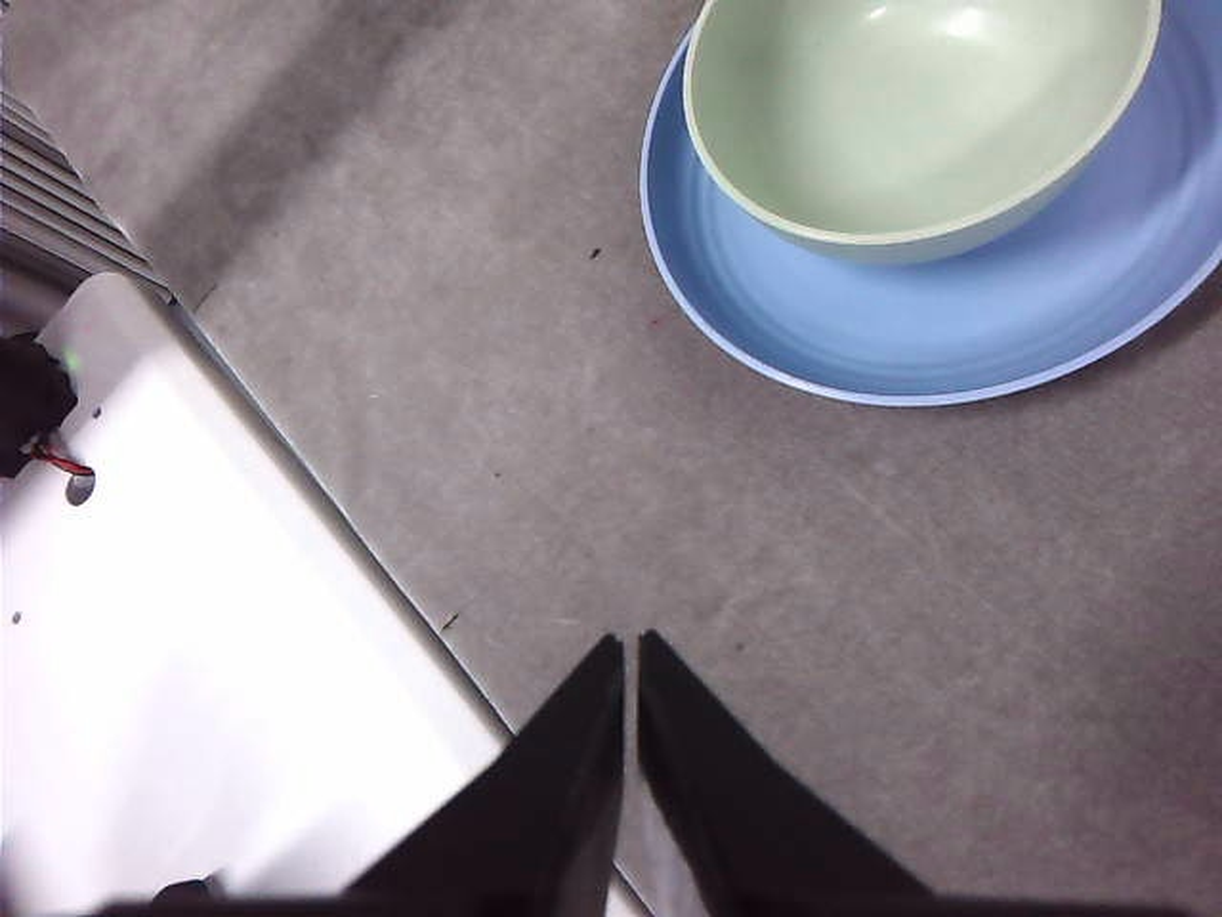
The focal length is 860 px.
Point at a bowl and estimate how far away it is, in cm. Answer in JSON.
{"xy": [892, 132], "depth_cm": 31.3}
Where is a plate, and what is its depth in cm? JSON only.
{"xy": [1016, 314], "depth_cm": 27.5}
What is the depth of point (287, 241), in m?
0.418
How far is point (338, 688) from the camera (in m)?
0.339
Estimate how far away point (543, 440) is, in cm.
33.7
